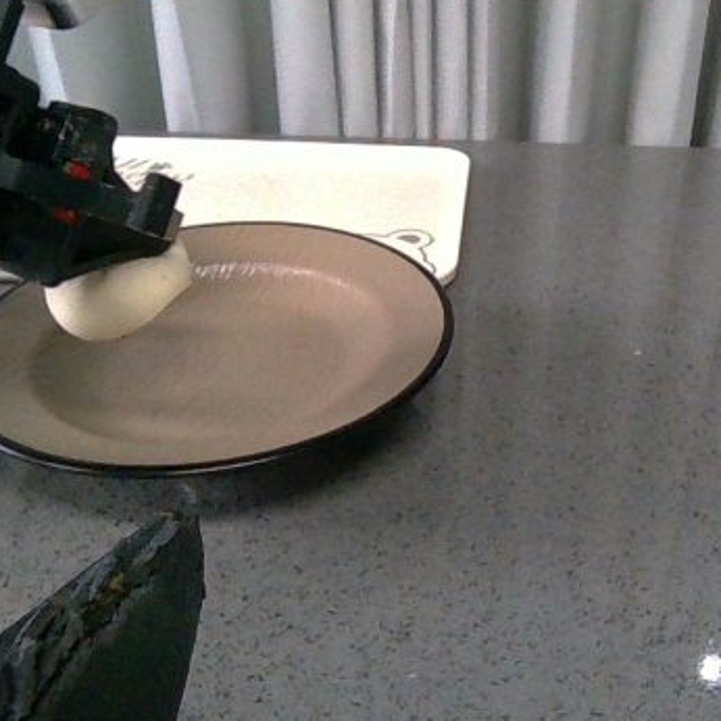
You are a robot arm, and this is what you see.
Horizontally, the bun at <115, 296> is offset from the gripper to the left.
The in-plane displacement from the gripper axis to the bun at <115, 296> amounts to 153 millimetres to the left and 88 millimetres down.
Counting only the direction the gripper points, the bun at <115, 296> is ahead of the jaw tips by 239 millimetres.
